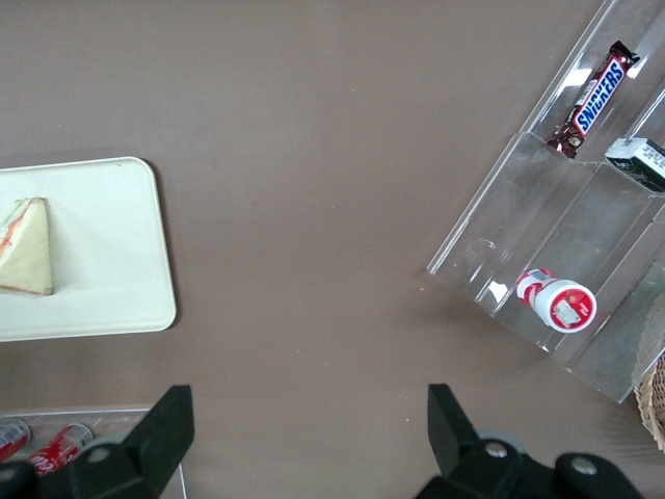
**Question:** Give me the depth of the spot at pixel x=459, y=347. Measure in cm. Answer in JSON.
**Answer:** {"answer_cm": 61.4}

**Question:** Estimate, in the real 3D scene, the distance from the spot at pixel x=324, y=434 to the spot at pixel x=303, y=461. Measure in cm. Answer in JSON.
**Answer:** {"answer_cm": 6.0}

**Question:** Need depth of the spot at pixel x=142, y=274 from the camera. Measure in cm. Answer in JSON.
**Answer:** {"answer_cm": 62.2}

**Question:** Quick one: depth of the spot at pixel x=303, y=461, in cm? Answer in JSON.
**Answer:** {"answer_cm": 66.5}

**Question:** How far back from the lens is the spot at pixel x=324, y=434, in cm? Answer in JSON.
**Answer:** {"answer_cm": 65.4}

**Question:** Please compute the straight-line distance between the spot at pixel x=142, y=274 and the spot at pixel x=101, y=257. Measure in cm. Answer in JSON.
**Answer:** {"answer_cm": 6.7}

